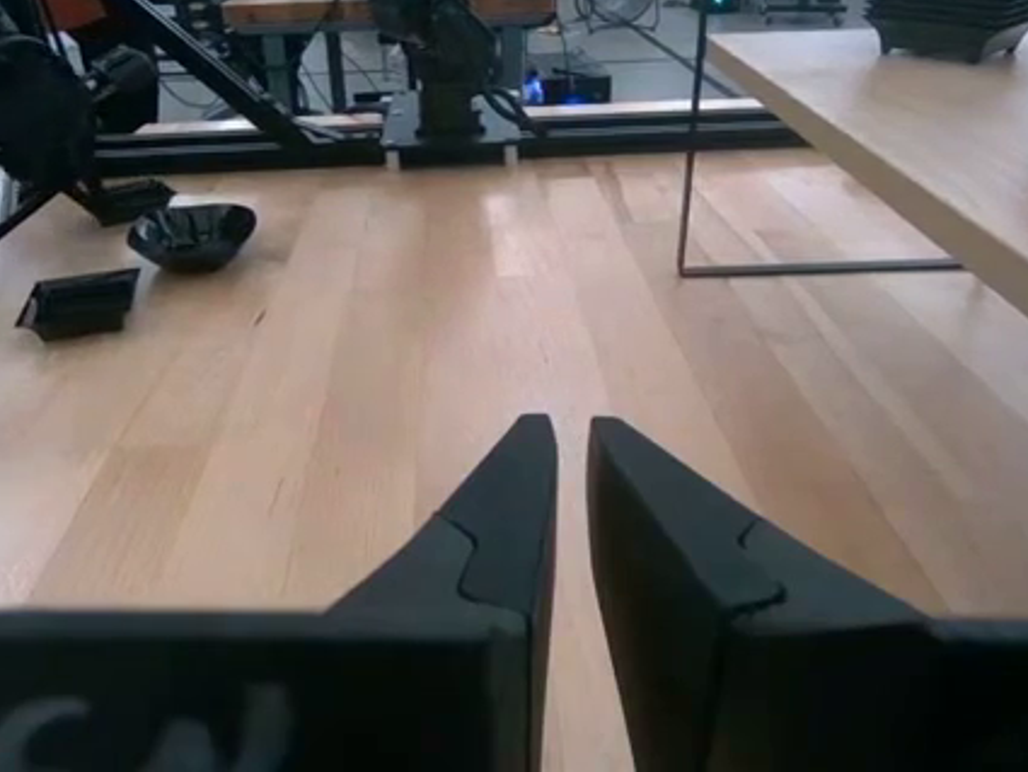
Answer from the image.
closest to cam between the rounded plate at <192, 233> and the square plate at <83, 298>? square plate
